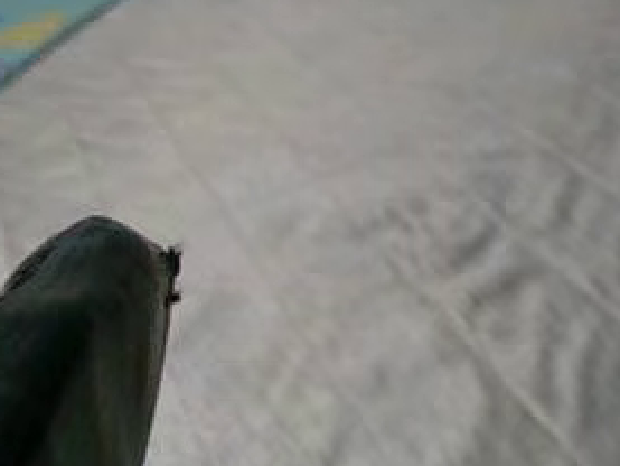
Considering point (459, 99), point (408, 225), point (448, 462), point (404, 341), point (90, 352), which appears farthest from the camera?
point (459, 99)

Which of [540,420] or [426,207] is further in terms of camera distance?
[426,207]

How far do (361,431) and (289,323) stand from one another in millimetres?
127

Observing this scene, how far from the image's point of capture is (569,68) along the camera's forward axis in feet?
3.006

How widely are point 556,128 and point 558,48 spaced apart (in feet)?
0.549

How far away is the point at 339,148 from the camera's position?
0.886 m

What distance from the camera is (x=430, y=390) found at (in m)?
0.597

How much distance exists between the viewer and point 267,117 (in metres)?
0.974

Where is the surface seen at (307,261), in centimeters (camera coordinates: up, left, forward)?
(-2.3, 0.0, 74.7)

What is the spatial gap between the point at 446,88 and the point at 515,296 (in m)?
0.344

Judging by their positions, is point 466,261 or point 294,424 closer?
point 294,424

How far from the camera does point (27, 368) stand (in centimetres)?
7.0

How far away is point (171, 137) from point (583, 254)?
0.483 metres

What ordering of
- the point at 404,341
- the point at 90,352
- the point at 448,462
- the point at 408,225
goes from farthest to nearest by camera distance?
1. the point at 408,225
2. the point at 404,341
3. the point at 448,462
4. the point at 90,352

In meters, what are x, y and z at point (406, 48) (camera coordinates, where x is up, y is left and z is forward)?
(0.212, -0.112, 1.042)

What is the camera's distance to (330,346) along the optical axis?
2.152 feet

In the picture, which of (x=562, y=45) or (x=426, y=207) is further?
(x=562, y=45)

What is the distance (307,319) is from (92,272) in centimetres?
60.0

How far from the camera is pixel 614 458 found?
52.2 centimetres

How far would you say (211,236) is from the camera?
80.8 centimetres

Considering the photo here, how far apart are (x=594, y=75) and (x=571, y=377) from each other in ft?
1.381

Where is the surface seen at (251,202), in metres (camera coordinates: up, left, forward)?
(0.028, 0.052, 0.839)

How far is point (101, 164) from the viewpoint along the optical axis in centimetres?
97.2
